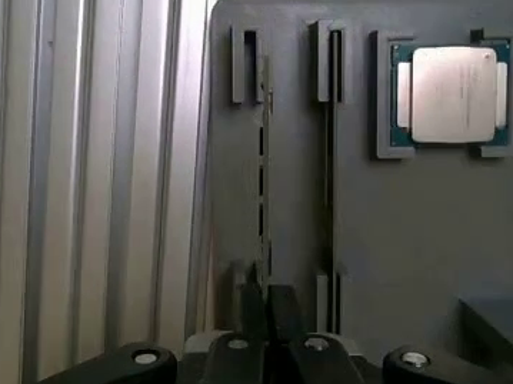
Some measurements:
how wide the square silver processor chip at pixel (455, 79) is? Answer in a sentence.
Edge to edge, the square silver processor chip at pixel (455, 79) spans 3.8 centimetres.

What's the depth of the square silver processor chip at pixel (455, 79) in this frame? Answer in a sentence.
The estimated depth of the square silver processor chip at pixel (455, 79) from the camera is 24.5 centimetres.

